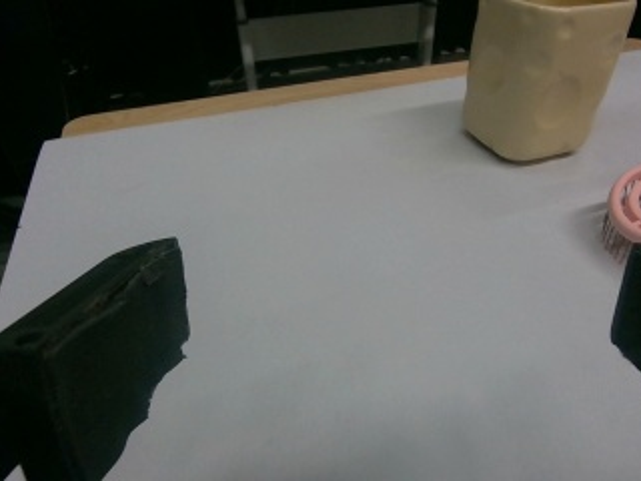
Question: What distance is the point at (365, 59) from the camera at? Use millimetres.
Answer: Maybe 1880 mm.

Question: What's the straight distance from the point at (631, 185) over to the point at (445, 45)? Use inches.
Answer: Approximately 93.1 in.

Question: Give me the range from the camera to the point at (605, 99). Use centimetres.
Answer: Maybe 41.4 cm.

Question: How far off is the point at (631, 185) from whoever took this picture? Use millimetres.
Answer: About 248 mm from the camera.

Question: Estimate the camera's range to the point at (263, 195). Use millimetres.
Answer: Maybe 312 mm.

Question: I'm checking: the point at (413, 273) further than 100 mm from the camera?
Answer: yes

